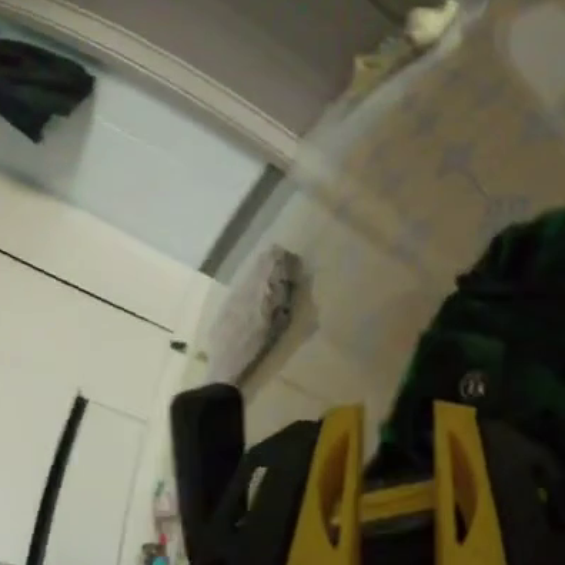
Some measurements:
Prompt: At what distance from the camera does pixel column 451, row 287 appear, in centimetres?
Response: 46.3 cm.

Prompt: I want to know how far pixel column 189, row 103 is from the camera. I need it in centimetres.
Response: Looks like 182.2 cm.

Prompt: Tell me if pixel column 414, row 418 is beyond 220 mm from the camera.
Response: yes

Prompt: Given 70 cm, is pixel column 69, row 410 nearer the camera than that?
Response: no

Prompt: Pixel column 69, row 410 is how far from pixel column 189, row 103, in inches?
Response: Close to 52.7 in.

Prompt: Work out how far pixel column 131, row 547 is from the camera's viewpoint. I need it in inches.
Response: It's roughly 42.5 in from the lens.

